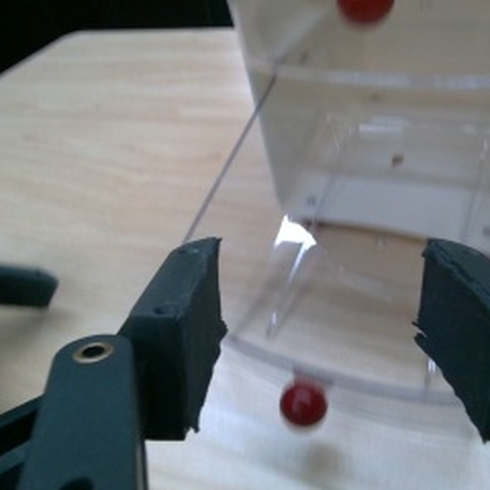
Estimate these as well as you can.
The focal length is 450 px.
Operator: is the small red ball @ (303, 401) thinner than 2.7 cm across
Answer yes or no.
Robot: Yes
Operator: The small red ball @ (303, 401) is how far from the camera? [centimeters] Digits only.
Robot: 15.2
